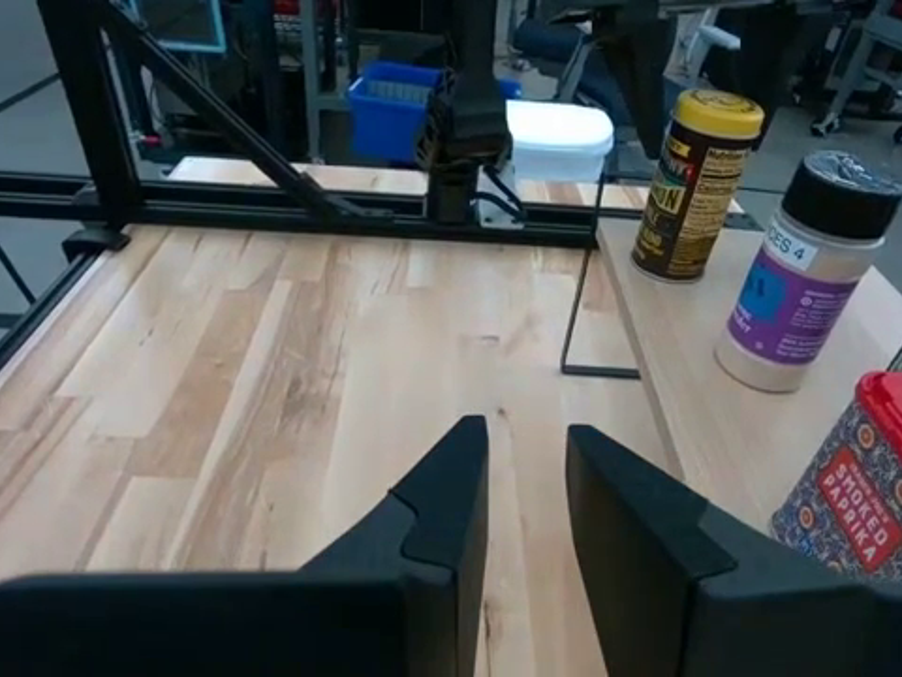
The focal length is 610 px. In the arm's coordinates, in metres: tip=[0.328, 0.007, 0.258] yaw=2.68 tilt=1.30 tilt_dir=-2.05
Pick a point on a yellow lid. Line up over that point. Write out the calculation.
Yellow lid: pixel (718, 113)
Going straight down, the gripper lands: below the picture
Gap right in the picture ≈ 0.123 m
Gap up in the picture ≈ 0.262 m
Picture right, in the arm's axes = (cos(yaw), sin(yaw)) = (cos(2.68), sin(2.68)) = (-0.895, 0.445)
Picture up, in the arm's axes = (-sin(yaw), cos(yaw)) = (-0.445, -0.895)
Move = gap right · picture right + gap up · picture up = 0.123 · (-0.895, 0.445) + 0.262 · (-0.445, -0.895) = (-0.227, -0.180) m
Target = tip + move = (0.328, 0.007) + (-0.227, -0.180) = (0.101, -0.173) m
Length of the move = √((-0.227)² + (-0.180)²) = 0.290 m
Lined up before the move (within 0.02 m)? 0.290 ≥ 0.02, so no
